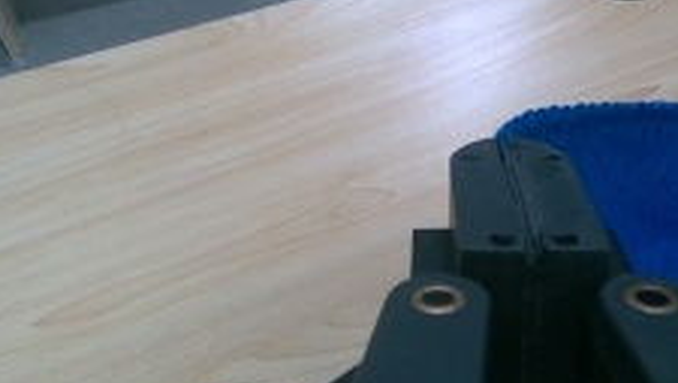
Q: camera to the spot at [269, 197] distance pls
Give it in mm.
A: 318mm
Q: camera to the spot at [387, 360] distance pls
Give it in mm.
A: 64mm
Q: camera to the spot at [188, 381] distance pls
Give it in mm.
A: 257mm
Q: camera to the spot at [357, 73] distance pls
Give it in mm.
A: 379mm
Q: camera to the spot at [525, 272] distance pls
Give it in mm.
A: 79mm
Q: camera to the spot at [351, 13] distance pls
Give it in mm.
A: 423mm
